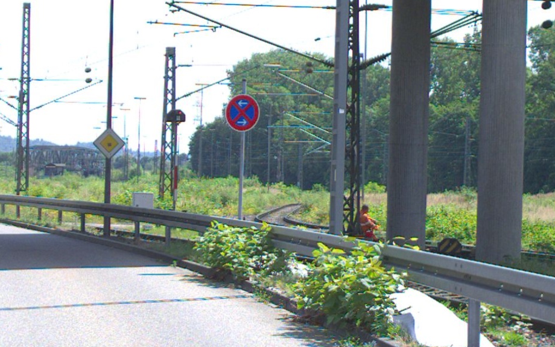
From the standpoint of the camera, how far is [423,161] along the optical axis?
5254cm

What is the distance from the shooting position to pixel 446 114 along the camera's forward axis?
2082 inches

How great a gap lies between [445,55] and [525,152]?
758cm

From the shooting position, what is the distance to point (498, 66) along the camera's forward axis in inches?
1811

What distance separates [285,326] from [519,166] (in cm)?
2568

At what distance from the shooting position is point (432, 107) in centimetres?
5252

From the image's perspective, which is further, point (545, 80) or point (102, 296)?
point (545, 80)

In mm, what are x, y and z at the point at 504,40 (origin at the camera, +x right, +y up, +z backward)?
(5040, 2925, -45984)

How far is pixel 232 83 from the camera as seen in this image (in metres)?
33.0

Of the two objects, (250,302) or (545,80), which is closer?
(250,302)

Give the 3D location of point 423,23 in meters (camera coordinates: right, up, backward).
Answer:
(3.70, 3.79, -52.55)

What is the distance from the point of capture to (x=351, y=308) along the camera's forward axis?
20.1 m

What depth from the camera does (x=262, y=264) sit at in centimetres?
2818

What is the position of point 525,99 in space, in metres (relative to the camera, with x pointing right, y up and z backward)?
(5.46, 1.61, -45.69)

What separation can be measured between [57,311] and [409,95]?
30.7 meters

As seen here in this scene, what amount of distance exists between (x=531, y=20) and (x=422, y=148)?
7.61 m

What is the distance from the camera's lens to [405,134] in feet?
173

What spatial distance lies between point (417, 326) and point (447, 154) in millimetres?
34945

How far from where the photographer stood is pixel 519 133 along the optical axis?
150 ft

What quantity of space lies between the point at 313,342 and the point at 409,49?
34534mm
